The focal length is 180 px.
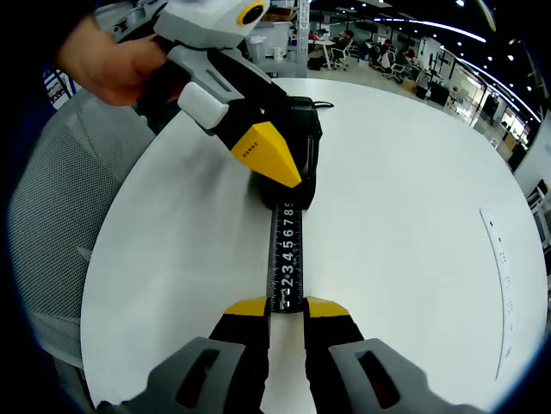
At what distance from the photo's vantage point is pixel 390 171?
0.667ft

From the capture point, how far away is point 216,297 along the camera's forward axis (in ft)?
0.421

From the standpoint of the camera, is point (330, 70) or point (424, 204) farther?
point (330, 70)

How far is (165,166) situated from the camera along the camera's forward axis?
21.8 centimetres

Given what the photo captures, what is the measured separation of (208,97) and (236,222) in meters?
0.112

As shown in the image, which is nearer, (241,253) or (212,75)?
(212,75)

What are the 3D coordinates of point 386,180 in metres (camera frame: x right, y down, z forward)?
(0.127, -0.038, 0.194)

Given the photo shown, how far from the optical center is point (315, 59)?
117.75 inches

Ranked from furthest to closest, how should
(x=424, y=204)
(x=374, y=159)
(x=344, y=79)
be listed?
(x=344, y=79) > (x=374, y=159) > (x=424, y=204)

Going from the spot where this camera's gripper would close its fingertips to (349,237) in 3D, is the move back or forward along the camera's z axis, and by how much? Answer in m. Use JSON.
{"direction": "forward", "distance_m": 0.030}

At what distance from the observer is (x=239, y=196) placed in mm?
183

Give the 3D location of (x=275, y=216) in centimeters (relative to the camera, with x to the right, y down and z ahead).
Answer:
(-0.6, 0.3, 15.3)

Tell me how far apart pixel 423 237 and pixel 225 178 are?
0.228 m

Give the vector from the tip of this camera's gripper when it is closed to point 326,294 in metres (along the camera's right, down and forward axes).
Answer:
(0.030, 0.002, 0.004)

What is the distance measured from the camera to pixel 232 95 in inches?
3.53

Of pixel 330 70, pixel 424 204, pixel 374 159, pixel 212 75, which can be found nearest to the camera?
pixel 212 75

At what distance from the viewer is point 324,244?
15.3 cm

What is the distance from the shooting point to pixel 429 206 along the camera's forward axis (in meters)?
0.173

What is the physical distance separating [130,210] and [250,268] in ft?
0.595

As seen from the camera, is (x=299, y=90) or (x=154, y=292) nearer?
(x=154, y=292)

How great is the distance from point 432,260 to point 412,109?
438 millimetres

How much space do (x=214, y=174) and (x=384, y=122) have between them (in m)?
0.314

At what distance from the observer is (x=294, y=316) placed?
120mm

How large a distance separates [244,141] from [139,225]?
169 mm

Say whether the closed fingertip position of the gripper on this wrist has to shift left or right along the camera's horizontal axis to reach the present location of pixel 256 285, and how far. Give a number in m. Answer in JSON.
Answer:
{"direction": "left", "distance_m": 0.025}

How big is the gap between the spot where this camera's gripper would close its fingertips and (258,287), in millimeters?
24

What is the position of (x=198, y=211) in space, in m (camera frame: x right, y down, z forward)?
(-0.086, 0.000, 0.174)
